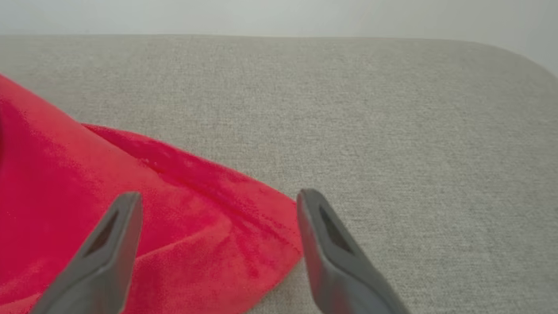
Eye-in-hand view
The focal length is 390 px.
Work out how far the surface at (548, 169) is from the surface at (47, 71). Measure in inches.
Looks like 12.9 inches.
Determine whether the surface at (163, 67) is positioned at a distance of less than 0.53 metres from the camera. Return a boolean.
True
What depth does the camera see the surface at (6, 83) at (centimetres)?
15.4 centimetres from the camera.
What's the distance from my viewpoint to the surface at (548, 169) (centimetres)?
I'd say 23.5 centimetres.
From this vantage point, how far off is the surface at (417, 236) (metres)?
I'd estimate 0.180 metres.
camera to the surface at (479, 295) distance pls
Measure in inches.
6.3 inches, roughly.
